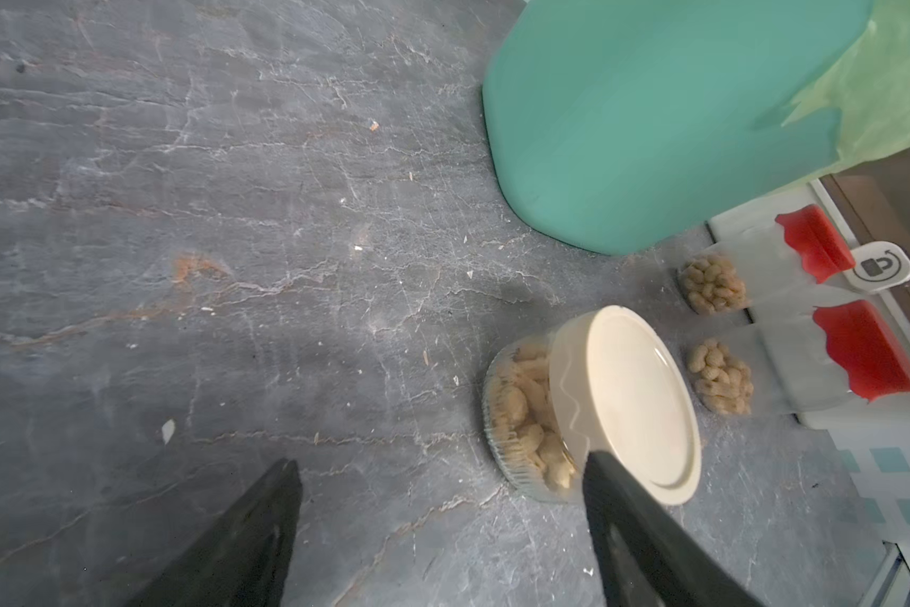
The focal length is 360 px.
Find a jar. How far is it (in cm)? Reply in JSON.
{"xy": [582, 389], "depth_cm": 14.1}
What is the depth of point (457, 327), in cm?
20.7
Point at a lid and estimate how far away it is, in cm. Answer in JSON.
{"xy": [621, 398], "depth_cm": 14.6}
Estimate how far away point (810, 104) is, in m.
0.17
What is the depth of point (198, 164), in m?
0.16
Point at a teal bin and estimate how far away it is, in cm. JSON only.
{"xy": [646, 75], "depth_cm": 18.8}
